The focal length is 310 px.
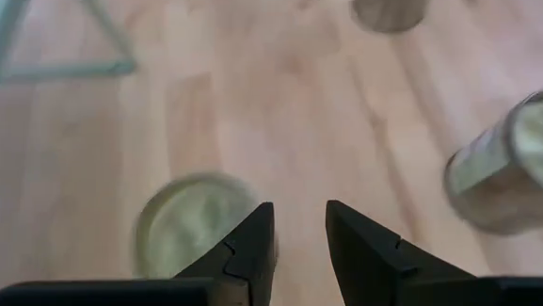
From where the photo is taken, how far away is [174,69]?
1.057 feet

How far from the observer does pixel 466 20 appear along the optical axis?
1.048ft

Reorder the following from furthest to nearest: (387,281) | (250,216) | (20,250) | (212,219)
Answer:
(20,250), (212,219), (250,216), (387,281)

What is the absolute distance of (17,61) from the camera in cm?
34.4

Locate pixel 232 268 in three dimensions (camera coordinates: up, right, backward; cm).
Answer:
(-2.3, -0.8, -6.0)

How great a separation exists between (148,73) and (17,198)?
170mm

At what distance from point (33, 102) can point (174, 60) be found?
0.513 ft

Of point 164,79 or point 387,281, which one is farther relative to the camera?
point 164,79

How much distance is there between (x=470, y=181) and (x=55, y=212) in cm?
34.1

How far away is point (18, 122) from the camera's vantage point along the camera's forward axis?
0.311 metres

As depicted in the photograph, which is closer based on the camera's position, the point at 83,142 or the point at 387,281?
the point at 387,281

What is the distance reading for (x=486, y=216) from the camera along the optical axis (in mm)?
219

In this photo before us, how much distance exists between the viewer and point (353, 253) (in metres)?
0.080

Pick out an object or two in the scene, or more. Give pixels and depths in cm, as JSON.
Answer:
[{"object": "pale green-gold jar candle", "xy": [187, 224], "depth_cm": 18.1}]

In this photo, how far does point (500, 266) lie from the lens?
0.743 feet

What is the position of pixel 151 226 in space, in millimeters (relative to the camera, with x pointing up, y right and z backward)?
(-43, -70, -176)

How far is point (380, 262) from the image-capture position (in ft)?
0.212

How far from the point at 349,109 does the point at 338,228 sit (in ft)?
0.700
